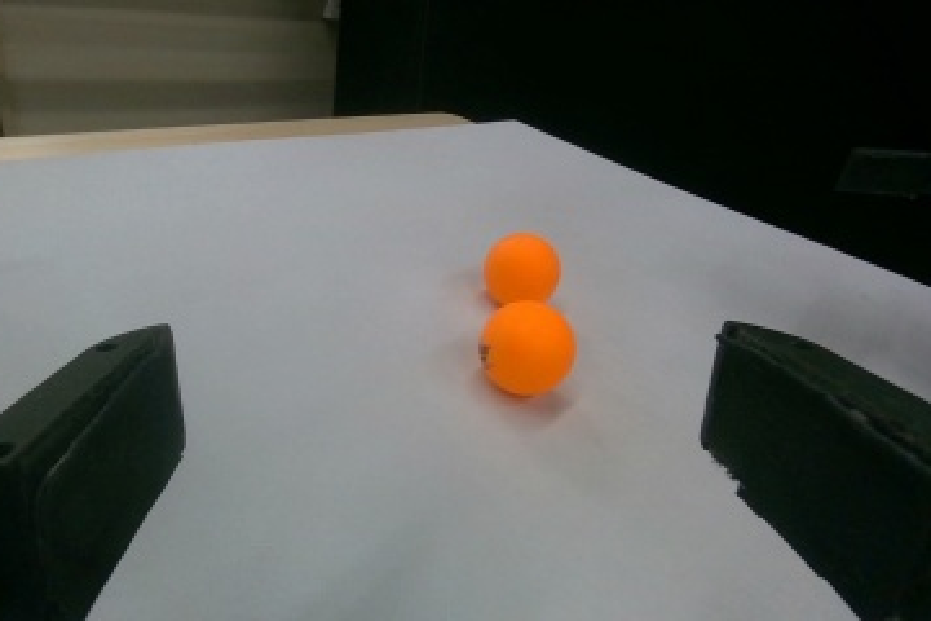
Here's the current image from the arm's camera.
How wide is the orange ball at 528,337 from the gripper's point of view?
Approx. 0.039 m.

